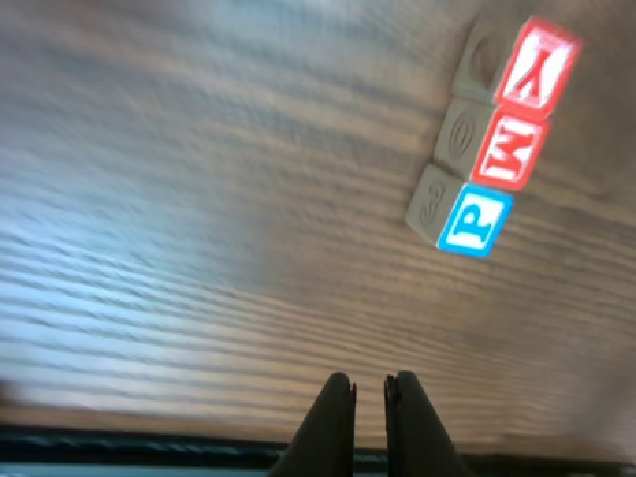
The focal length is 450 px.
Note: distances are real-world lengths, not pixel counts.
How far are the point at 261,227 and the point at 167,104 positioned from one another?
2.30 inches

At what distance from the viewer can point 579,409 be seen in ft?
1.135

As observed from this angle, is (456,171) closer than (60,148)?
No

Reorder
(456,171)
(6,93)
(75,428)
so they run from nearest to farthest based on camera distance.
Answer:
(6,93) → (456,171) → (75,428)

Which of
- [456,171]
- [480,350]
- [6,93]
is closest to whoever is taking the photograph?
[6,93]

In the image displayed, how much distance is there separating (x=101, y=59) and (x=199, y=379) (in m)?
0.139

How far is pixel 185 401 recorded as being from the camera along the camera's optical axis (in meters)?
0.215

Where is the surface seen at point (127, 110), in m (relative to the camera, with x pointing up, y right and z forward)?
(0.043, -0.062, 0.154)

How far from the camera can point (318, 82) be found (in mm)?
168

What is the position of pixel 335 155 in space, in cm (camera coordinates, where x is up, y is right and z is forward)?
(3.4, 0.8, 18.3)

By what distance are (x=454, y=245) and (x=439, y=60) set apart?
77mm

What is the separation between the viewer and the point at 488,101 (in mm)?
165

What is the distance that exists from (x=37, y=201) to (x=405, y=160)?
0.455 feet

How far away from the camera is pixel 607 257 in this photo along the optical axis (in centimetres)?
26.9

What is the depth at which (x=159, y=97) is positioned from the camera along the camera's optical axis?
6.11 inches

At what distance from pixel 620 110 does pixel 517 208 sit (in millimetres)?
75

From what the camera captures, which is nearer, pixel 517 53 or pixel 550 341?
pixel 517 53

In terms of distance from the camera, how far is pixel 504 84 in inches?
6.26

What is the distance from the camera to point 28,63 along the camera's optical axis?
141 millimetres

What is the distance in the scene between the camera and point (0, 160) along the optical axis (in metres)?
0.150

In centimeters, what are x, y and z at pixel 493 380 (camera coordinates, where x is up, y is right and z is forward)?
(-9.6, 11.8, 28.8)

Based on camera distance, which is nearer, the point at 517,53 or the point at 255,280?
the point at 517,53

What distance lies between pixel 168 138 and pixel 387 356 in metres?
0.159
